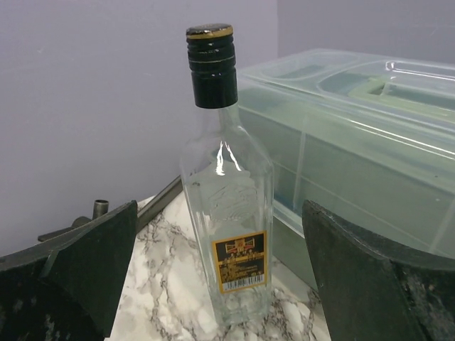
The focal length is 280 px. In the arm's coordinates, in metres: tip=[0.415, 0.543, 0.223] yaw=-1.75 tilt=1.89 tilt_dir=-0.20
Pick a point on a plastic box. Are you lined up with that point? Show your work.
Plastic box: pixel (354, 127)
Where the gripper would land if it went straight down: (218, 209)
Error right in the image ≈ 0.094 m
Error up in the image ≈ 0.065 m
Image right, in the arm's axes = (cos(yaw), sin(yaw)) = (cos(-1.75), sin(-1.75)) = (-0.178, -0.984)
Image up, in the arm's axes = (-sin(yaw), cos(yaw)) = (0.984, -0.178)
Move = error right × image right + error up × image up = 0.094 × (-0.178, -0.984) + 0.065 × (0.984, -0.178) = (0.047, -0.104) m
Goal = tip + move = (0.415, 0.543) + (0.047, -0.104) = (0.462, 0.439) m
Distance to move = √(0.047² + (-0.104)²) = 0.114 m
Lined up (within 0.02 m)? 0.114 ≥ 0.02, so no
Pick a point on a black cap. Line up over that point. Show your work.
Black cap: pixel (210, 42)
Where the gripper would land if it went straight down: (218, 209)
Error right in the image ≈ 0.000 m
Error up in the image ≈ 0.054 m
Image right, in the arm's axes = (cos(yaw), sin(yaw)) = (cos(-1.75), sin(-1.75)) = (-0.178, -0.984)
Image up, in the arm's axes = (-sin(yaw), cos(yaw)) = (0.984, -0.178)
Move = error right × image right + error up × image up = 0.000 × (-0.178, -0.984) + 0.054 × (0.984, -0.178) = (0.053, -0.010) m
Goal = tip + move = (0.415, 0.543) + (0.053, -0.010) = (0.468, 0.533) m
Distance to move = √(0.053² + (-0.010)²) = 0.054 m
Already lined up (within 0.02 m)? 0.054 ≥ 0.02, so no
